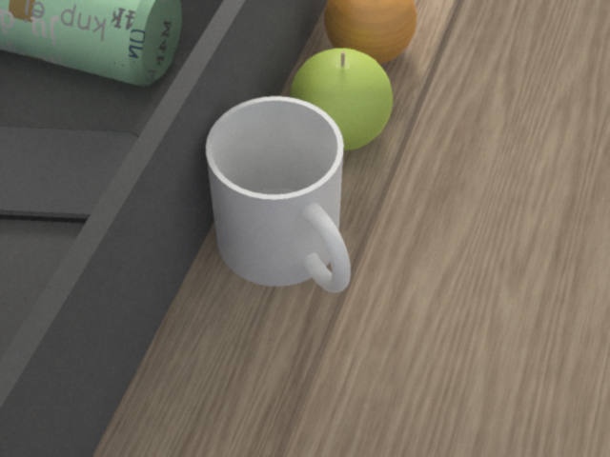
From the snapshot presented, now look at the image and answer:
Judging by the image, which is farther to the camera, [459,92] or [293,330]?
[459,92]

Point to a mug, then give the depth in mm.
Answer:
(274,165), 573 mm

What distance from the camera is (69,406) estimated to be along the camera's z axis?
0.440 meters

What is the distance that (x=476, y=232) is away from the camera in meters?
1.626

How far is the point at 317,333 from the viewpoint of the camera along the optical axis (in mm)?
533

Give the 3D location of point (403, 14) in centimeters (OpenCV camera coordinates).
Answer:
(6.6, -14.2, 62.5)

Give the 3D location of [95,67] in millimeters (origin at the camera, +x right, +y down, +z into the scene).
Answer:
(-137, -106, 616)

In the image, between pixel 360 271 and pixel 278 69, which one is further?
pixel 360 271

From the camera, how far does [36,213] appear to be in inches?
22.44

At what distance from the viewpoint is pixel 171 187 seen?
0.490 meters

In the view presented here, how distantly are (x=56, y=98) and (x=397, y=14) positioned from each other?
0.777ft

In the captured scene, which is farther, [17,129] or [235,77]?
[17,129]

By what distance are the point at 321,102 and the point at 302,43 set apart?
110 mm

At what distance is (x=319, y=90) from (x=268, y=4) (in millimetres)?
60

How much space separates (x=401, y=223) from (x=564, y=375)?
0.378m

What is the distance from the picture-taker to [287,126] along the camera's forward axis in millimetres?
544

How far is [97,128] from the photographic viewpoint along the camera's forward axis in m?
0.623

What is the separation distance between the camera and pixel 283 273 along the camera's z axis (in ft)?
1.776
